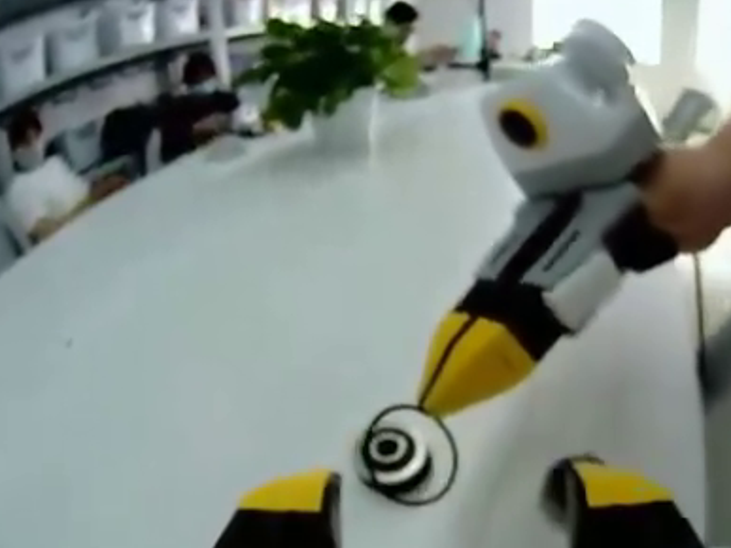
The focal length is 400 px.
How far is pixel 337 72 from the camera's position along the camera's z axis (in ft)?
2.258

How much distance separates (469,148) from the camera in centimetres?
72.9

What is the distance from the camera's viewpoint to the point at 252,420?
0.262 m

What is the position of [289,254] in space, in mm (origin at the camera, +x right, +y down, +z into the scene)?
(-88, -23, 460)

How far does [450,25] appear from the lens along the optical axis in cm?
434.2

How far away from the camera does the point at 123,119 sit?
1709mm

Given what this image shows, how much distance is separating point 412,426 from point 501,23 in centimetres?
553.1

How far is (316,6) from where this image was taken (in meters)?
2.770

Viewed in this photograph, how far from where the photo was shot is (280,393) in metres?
0.279

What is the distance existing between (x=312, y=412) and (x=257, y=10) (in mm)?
2872

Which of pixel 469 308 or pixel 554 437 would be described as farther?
pixel 554 437

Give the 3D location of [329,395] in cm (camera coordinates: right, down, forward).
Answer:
(-2.7, 8.4, 27.1)

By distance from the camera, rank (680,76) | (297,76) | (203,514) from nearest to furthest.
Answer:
1. (203,514)
2. (297,76)
3. (680,76)

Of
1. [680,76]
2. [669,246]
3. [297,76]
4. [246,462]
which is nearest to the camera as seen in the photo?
[669,246]

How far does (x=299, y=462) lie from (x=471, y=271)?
0.781 ft

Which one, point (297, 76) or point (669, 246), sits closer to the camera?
point (669, 246)

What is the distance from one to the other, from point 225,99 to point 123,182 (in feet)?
2.267

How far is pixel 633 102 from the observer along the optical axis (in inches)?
5.49

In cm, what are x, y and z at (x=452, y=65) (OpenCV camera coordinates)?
(40.8, -109.5, 186.1)

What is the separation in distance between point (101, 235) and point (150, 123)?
1410mm

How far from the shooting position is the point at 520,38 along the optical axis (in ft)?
14.022

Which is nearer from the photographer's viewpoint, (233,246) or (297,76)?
(233,246)

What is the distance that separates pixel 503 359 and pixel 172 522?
8.72 inches
